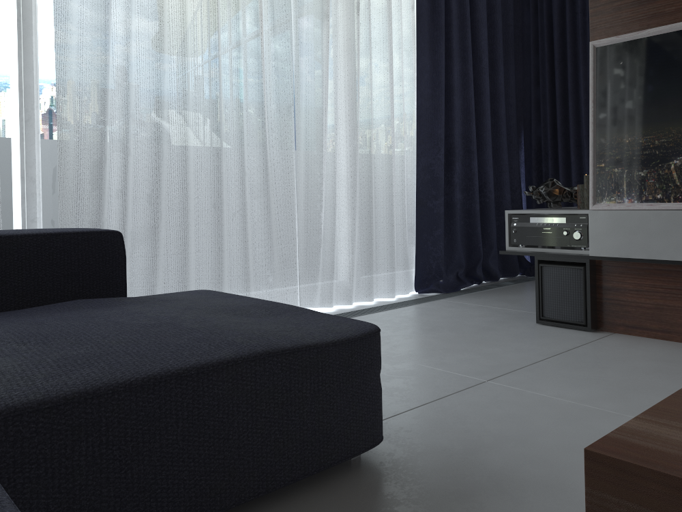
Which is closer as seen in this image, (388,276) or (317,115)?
(317,115)

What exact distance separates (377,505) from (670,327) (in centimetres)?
169

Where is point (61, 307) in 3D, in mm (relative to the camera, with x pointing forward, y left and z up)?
(1491, 684, -125)

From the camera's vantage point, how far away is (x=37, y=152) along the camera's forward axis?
228 centimetres

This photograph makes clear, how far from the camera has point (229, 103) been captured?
8.86 ft

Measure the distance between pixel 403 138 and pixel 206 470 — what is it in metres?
2.67

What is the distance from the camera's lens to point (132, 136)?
242 centimetres

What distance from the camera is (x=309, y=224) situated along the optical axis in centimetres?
304

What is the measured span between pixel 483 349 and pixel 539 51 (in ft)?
8.78

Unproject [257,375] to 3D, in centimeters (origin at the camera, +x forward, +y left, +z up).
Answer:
(111, 15, -21)

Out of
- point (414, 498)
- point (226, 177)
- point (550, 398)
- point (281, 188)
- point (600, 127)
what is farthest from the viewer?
point (281, 188)

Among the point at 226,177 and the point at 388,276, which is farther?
the point at 388,276

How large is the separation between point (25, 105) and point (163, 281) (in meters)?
0.87

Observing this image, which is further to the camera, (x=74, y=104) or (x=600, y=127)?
(x=600, y=127)

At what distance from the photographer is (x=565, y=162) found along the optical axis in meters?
4.07

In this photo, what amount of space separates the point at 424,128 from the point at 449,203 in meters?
0.52

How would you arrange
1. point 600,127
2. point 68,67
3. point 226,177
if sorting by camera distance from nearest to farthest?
point 68,67
point 600,127
point 226,177

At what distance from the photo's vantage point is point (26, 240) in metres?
1.61

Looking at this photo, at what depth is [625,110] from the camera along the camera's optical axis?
236 centimetres

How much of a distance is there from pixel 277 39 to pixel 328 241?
104 centimetres

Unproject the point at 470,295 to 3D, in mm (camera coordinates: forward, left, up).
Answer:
(3518, -750, -227)

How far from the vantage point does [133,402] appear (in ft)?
3.15

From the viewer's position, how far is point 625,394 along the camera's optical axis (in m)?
1.76
